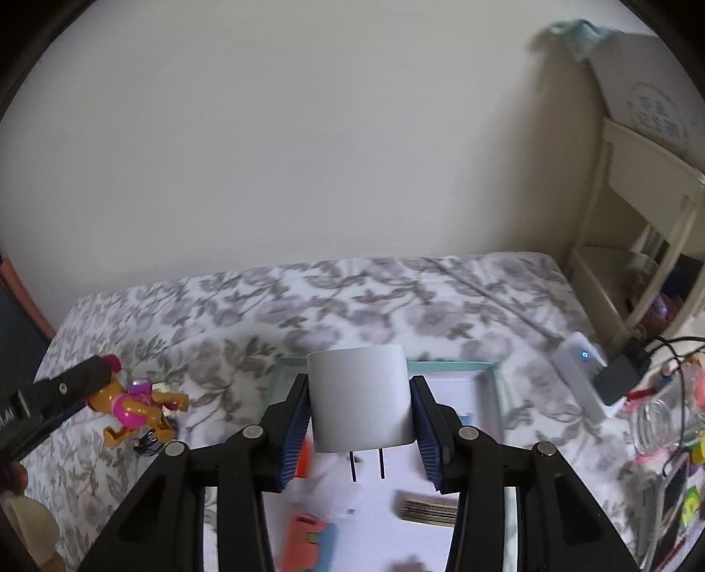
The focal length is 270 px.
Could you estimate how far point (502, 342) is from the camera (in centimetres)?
29.7

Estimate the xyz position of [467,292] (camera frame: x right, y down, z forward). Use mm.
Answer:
(154, -25, 358)

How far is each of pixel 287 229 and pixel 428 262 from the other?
0.231 m

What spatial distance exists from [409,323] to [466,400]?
120mm

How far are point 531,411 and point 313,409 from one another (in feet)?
0.833

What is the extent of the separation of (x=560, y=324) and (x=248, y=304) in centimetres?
45.9

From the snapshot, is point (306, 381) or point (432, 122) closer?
point (306, 381)

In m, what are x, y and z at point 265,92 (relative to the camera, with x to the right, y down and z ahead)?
(-0.125, -0.297, 0.265)

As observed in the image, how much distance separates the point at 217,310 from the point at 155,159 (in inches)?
11.74

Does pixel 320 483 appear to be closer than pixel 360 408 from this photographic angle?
No

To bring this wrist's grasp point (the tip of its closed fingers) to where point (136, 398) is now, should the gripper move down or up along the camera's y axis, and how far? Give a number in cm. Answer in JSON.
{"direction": "down", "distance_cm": 1.8}

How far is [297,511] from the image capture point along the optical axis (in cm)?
19.8

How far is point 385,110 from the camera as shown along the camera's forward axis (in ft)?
0.949

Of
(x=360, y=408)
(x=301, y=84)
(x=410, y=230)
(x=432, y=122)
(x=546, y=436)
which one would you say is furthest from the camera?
(x=410, y=230)

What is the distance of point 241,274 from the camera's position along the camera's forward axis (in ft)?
1.454

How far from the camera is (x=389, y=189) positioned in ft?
1.216

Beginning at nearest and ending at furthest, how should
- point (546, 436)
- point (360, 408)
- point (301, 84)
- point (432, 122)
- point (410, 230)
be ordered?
point (360, 408)
point (546, 436)
point (301, 84)
point (432, 122)
point (410, 230)

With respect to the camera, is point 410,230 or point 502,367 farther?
point 410,230

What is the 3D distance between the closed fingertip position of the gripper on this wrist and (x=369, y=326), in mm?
209

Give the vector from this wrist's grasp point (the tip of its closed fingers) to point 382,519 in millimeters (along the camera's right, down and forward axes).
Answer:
(22, 149, 58)

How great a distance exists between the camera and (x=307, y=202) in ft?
1.267

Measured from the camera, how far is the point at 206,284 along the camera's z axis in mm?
441

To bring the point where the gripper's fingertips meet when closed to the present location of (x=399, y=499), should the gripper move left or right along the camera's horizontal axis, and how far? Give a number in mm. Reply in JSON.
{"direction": "right", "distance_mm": 37}

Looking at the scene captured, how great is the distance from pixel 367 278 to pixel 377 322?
0.278ft

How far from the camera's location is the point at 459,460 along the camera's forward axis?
7.0 centimetres

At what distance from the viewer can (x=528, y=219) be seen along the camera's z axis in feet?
1.265

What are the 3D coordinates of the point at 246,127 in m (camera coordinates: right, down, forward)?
(-0.159, -0.261, 0.301)
